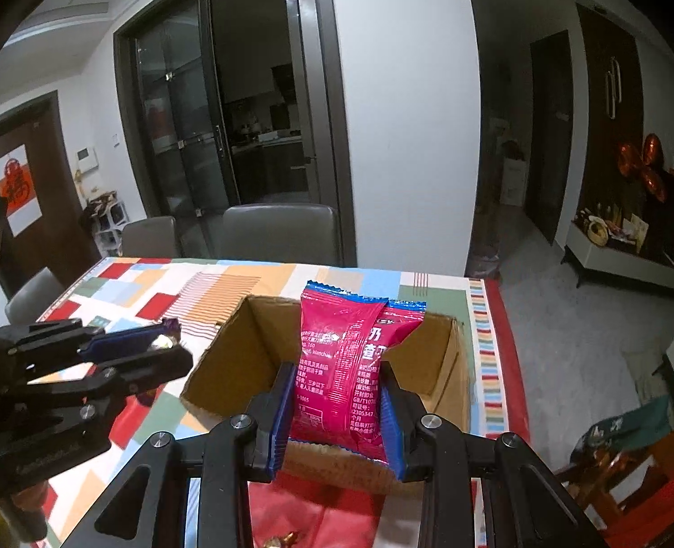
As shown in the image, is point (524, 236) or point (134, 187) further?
point (524, 236)

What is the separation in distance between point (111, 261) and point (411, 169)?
1368mm

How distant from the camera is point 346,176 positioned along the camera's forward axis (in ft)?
4.187

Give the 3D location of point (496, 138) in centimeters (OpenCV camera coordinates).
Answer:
(197.7, -173.0, 274.8)

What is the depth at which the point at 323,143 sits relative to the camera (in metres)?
1.348

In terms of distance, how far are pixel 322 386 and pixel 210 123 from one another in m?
1.738

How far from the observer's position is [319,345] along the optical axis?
10.5 cm

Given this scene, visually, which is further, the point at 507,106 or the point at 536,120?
the point at 507,106

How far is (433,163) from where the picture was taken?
1126mm

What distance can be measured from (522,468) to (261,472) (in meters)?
0.072

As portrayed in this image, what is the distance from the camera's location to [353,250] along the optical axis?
1.502 m

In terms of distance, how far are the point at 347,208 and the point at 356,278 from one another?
0.858 metres

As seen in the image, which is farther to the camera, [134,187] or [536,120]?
[536,120]

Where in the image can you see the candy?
(167, 340)

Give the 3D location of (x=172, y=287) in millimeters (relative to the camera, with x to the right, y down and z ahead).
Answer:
(-426, 28, 631)

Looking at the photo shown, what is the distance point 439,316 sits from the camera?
0.826 ft

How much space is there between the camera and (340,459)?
0.154m

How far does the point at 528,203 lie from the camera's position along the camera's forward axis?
260.7 centimetres
